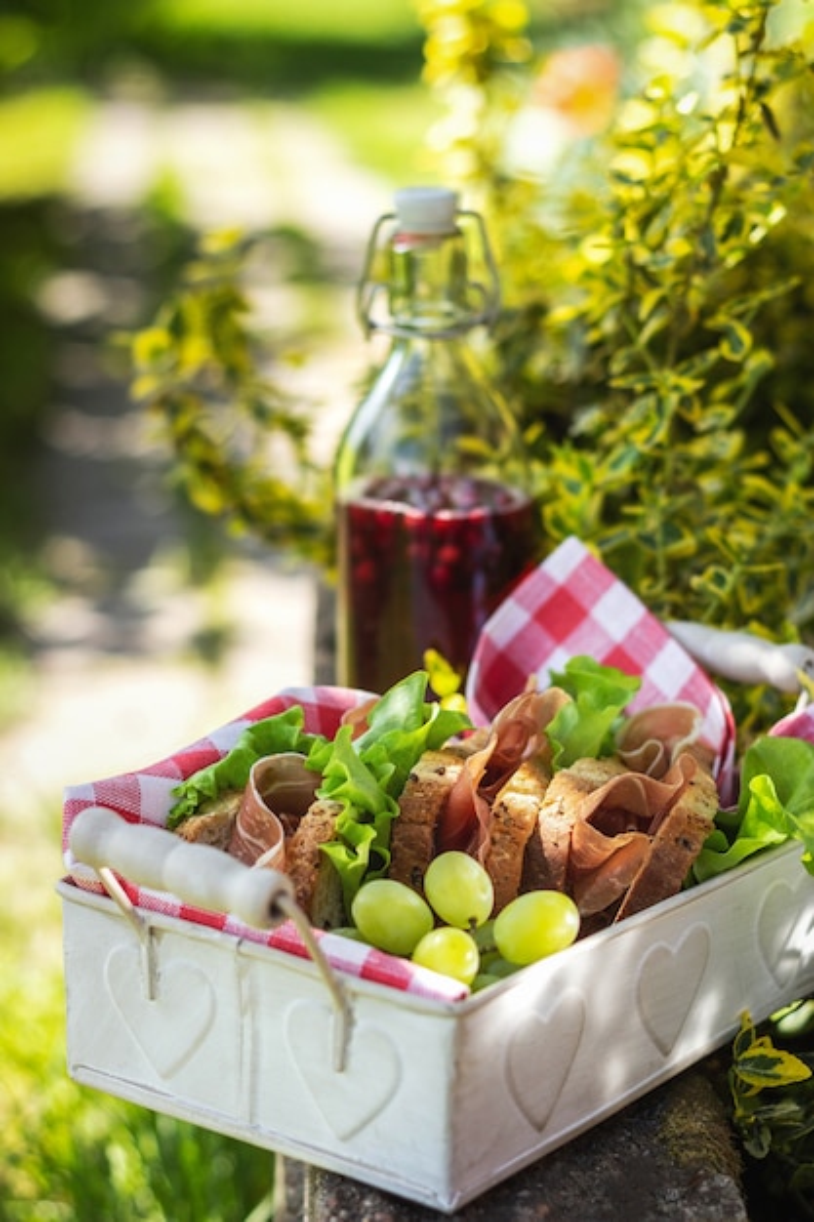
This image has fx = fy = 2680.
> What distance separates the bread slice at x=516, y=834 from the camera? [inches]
The bread slice at x=516, y=834 has a depth from the camera of 40 inches.
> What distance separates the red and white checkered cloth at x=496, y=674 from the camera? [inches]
The red and white checkered cloth at x=496, y=674 has a depth from the camera of 49 inches.
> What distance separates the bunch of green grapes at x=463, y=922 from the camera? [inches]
The bunch of green grapes at x=463, y=922 has a depth from the camera of 39 inches.
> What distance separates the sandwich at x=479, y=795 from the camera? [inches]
The sandwich at x=479, y=795 has a depth from the camera of 42 inches.
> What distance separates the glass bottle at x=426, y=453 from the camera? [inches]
The glass bottle at x=426, y=453 has a depth from the camera of 54 inches.
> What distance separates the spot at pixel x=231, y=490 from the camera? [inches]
The spot at pixel x=231, y=490 has a depth from the camera of 62 inches.
